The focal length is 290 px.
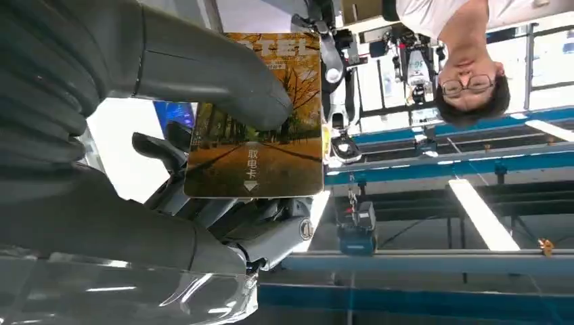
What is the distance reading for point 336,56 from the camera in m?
1.78

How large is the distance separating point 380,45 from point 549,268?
146.80 inches

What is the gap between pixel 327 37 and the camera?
175.7 cm

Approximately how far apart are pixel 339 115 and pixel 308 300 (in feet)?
4.60

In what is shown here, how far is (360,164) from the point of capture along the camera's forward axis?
14.702 feet

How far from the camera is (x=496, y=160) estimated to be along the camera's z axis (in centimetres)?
386.1

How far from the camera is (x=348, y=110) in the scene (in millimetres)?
1930

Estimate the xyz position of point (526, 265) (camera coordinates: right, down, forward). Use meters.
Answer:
(1.696, 0.718, 2.061)

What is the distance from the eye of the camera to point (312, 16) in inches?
70.34

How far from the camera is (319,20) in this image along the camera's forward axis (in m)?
1.76

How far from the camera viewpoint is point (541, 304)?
178.7 cm

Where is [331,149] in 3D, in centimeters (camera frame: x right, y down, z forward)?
(33.1, -11.7, 222.4)

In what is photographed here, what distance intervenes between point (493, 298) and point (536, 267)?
0.50 m
